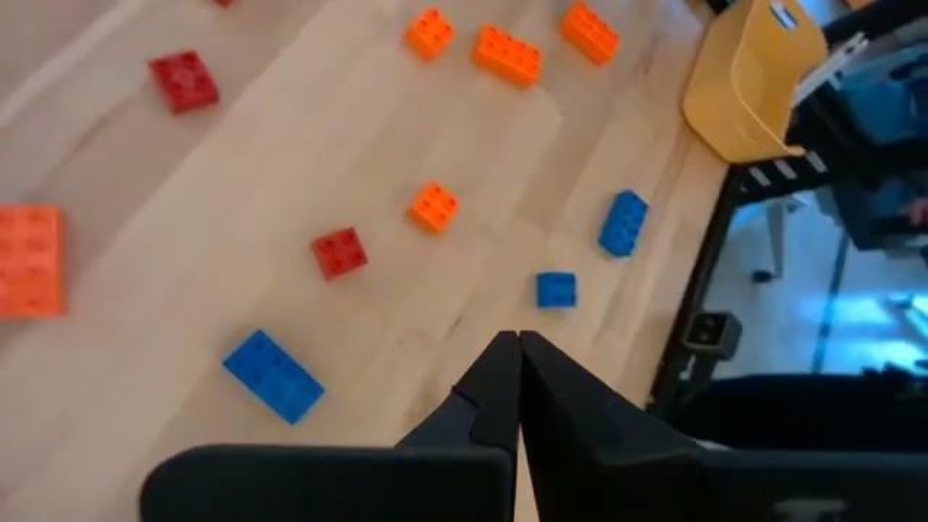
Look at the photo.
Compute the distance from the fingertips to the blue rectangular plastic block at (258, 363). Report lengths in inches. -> Distance from the fingertips to the blue rectangular plastic block at (258, 363): 10.2 in.
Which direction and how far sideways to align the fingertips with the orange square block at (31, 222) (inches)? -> The sideways correction needed to align the end effector with the orange square block at (31, 222) is 10.3 in to the left.
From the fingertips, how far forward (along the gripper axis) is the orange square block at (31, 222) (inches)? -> In the gripper's forward direction, the gap from the tips to the orange square block at (31, 222) measures 6.3 in.
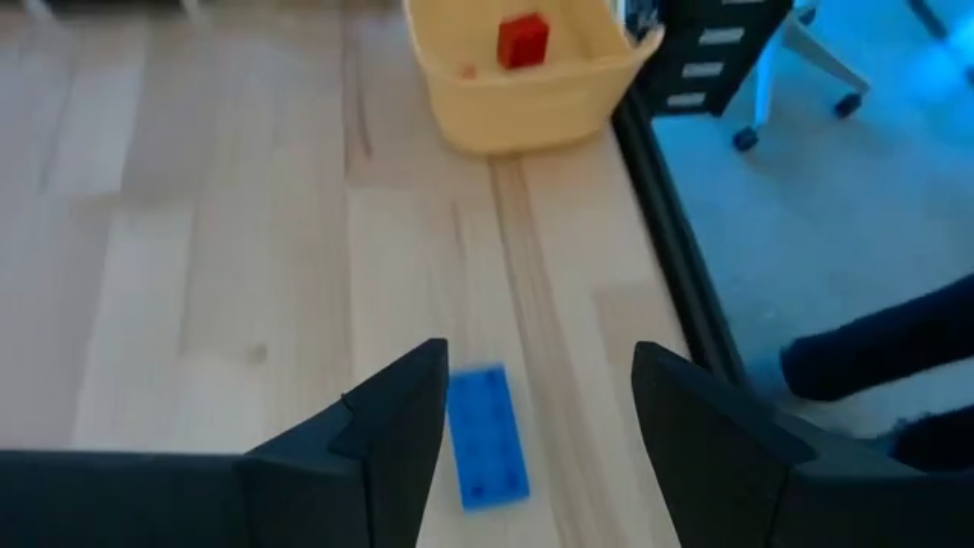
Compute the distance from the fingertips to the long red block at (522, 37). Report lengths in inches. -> Distance from the fingertips to the long red block at (522, 37): 12.2 in.
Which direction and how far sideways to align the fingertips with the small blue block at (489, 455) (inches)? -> The sideways correction needed to align the end effector with the small blue block at (489, 455) is 0.5 in to the left.
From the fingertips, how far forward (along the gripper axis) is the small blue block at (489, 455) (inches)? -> In the gripper's forward direction, the gap from the tips to the small blue block at (489, 455) measures 3.7 in.
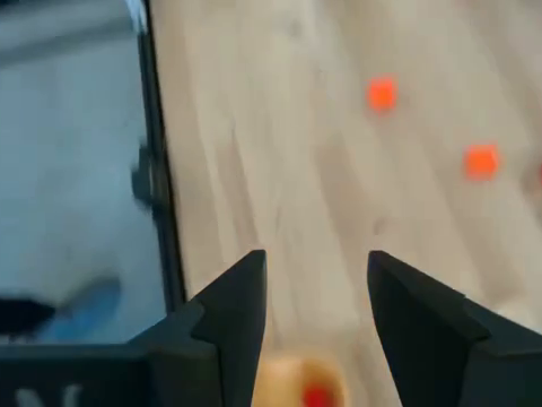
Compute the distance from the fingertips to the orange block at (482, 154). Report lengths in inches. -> Distance from the fingertips to the orange block at (482, 154): 17.0 in.
